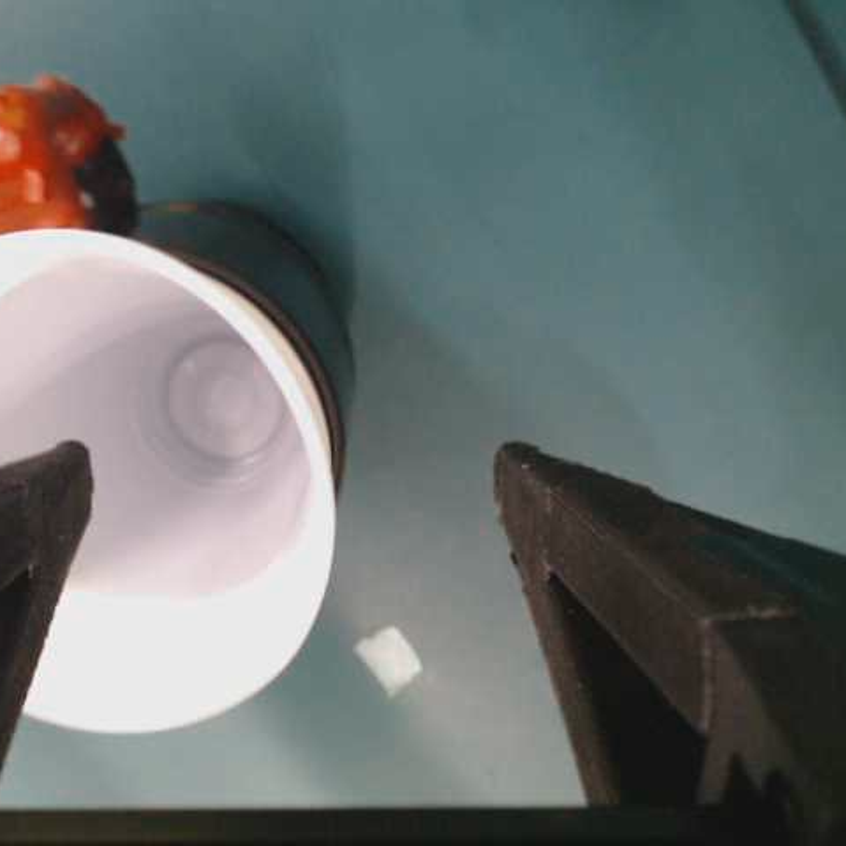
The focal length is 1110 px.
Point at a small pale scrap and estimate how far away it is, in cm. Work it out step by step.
Location: (386, 653)
Opposite edges: (372, 672), (409, 644)
Apparent size = √((409 − 372)² + (672 − 644)²) = 46 px
True size ≈ 1.2 cm
Depth = focal length × true size ÷ apparent size = 1110 × 1.2 ÷ 46 = 29.0 cm
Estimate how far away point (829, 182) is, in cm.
22.8
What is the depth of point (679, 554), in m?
0.081
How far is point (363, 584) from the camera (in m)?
0.270
